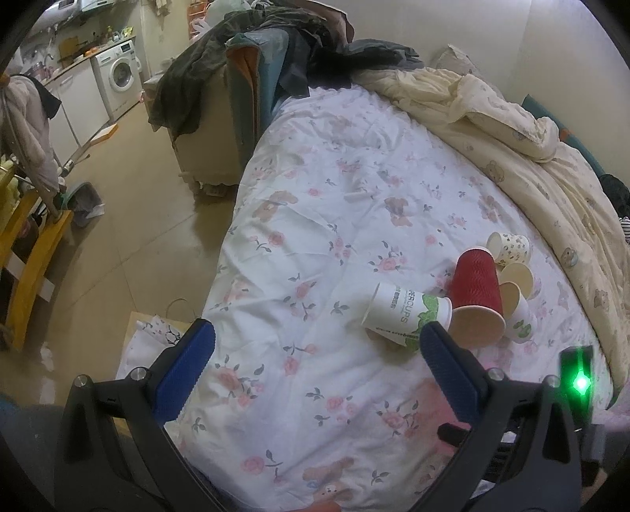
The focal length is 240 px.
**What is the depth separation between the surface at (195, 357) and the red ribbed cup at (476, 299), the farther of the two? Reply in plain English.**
It's 0.137 meters deeper.

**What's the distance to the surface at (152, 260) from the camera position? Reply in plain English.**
It's 0.788 meters away.

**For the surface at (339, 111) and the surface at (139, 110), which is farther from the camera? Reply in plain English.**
That's the surface at (139, 110).

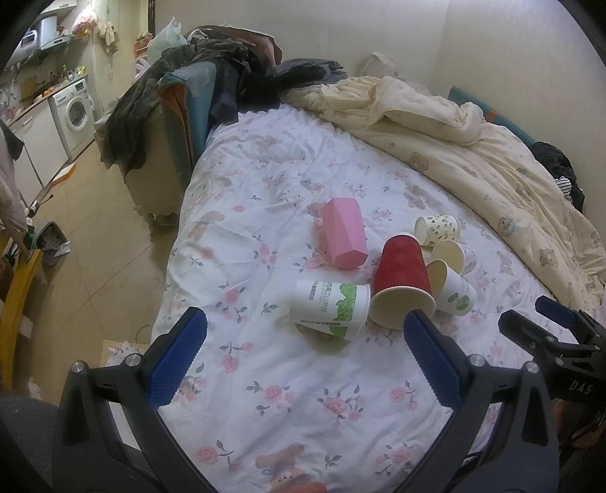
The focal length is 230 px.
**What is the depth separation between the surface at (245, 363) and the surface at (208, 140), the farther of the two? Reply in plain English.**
It's 0.277 meters deeper.

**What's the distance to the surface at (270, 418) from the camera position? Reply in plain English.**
It's 0.184 meters away.

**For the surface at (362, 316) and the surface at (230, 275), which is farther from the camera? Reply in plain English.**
That's the surface at (230, 275).

